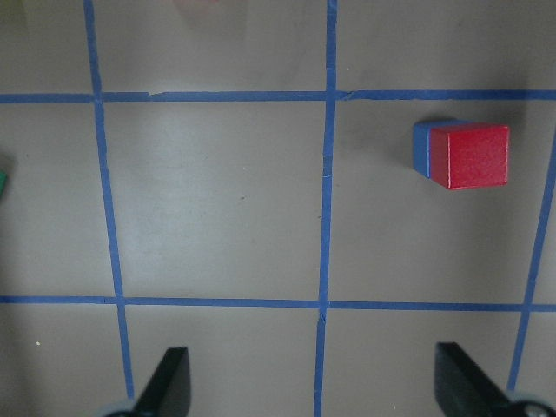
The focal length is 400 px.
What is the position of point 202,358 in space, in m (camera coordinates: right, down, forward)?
(-0.097, 0.189, 0.510)

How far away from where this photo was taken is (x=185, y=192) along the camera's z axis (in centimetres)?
45.3

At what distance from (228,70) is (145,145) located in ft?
0.400

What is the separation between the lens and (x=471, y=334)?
1.590ft

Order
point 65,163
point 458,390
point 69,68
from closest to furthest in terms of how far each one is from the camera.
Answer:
1. point 458,390
2. point 69,68
3. point 65,163

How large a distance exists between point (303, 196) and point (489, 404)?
0.347 metres

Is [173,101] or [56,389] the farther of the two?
[56,389]

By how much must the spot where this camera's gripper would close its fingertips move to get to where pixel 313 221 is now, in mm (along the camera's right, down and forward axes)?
(26, -42, 296)

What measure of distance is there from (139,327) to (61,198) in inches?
7.11

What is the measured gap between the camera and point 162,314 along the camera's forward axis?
1.628 ft

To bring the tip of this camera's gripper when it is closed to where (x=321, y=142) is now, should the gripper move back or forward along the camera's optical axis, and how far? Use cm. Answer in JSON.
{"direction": "forward", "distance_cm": 27.1}

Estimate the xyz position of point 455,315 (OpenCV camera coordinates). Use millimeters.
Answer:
(208, 127, 479)

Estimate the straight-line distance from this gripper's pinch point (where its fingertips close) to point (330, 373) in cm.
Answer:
38.2

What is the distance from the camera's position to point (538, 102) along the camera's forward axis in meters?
0.412

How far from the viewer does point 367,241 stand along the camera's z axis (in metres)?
0.459

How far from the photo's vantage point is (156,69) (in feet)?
1.376

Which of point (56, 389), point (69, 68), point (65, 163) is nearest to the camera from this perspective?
point (69, 68)

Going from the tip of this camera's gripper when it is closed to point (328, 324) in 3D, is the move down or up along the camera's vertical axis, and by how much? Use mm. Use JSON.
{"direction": "down", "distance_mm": 83}

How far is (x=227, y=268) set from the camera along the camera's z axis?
18.73 inches

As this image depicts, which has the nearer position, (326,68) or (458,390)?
(458,390)

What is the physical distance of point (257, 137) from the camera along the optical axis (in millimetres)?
434

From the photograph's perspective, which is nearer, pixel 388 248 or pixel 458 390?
pixel 458 390

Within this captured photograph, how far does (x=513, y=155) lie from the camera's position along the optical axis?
42.7 centimetres

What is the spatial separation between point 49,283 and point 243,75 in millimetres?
343

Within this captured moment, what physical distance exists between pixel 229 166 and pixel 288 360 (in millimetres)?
254

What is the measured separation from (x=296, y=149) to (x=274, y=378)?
291 millimetres

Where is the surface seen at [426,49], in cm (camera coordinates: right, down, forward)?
(14.6, -15.8, 40.3)
